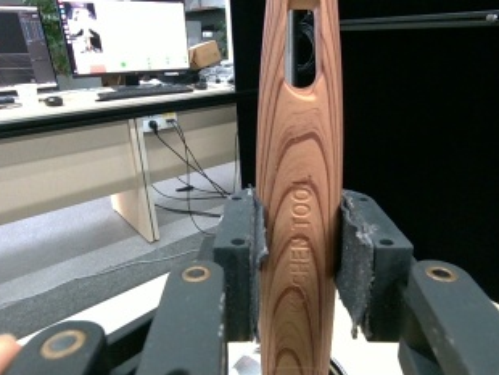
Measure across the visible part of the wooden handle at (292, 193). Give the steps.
Physical span ≈ 2.3 cm
Edge pixels: (258, 193), (340, 193)
Span in pixels = 340 - 258 = 82 px
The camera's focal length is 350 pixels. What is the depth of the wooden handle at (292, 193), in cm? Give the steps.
Depth = focal length * physical span / span in pixels = 350 * 2.3 / 82 = 9.8 cm
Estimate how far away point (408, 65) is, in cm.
107.5
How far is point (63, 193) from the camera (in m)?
1.422
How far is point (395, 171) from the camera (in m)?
1.188
